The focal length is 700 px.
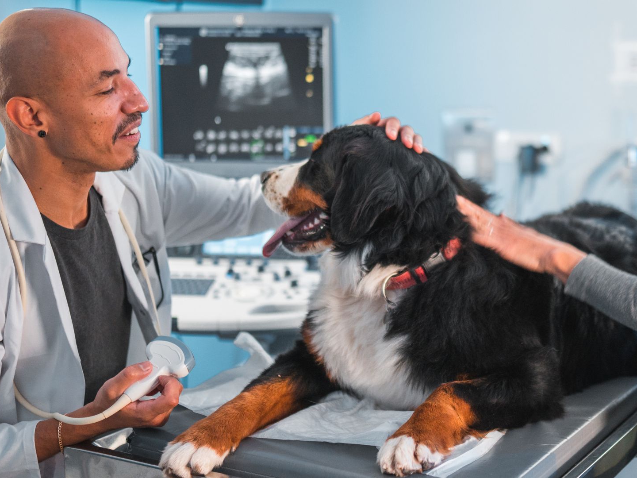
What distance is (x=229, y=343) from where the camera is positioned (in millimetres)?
2740

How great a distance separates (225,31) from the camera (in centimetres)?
258

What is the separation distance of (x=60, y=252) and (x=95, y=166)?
0.20 m

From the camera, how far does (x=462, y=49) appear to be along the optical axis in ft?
12.1

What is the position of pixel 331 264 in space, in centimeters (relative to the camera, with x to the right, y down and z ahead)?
(2, 5, 139)

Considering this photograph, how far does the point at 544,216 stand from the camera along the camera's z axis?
6.31ft

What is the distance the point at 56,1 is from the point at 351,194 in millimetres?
1866

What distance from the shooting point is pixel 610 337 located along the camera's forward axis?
1.53 m

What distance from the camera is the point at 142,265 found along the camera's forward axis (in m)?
1.59

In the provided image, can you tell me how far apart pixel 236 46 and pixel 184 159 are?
0.46 metres

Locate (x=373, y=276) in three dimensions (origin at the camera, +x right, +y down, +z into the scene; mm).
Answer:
(100, 70, 1298)

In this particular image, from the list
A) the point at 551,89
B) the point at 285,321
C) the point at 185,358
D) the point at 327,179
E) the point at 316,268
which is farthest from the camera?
the point at 551,89

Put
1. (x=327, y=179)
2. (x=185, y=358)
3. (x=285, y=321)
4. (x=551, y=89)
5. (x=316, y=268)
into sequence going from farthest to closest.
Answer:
1. (x=551, y=89)
2. (x=316, y=268)
3. (x=285, y=321)
4. (x=327, y=179)
5. (x=185, y=358)

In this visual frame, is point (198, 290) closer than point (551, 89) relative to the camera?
Yes

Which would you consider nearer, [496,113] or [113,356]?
[113,356]

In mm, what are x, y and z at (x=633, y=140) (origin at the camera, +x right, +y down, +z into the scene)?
(1509, -471, 3455)

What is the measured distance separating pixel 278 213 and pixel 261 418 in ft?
1.53

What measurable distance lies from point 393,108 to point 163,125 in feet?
5.21

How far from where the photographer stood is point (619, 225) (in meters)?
1.83

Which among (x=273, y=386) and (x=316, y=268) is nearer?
(x=273, y=386)

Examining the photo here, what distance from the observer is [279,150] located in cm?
263

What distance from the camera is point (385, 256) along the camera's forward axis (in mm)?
1286

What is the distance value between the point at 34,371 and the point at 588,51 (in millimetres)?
3055
